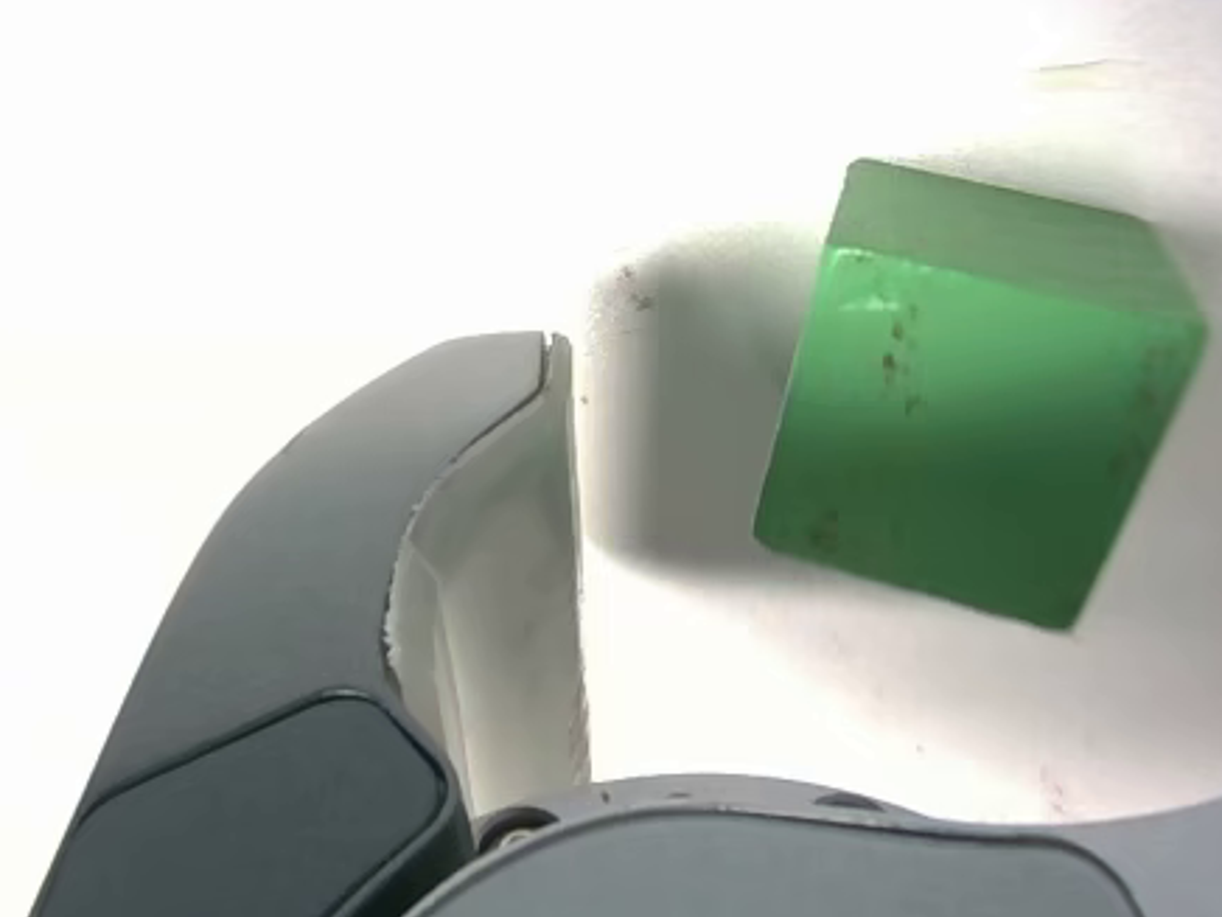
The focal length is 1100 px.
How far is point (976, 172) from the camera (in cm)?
14.7
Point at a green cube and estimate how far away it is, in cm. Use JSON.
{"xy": [1001, 340], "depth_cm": 11.8}
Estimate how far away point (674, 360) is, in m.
0.172
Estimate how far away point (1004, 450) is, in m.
0.123
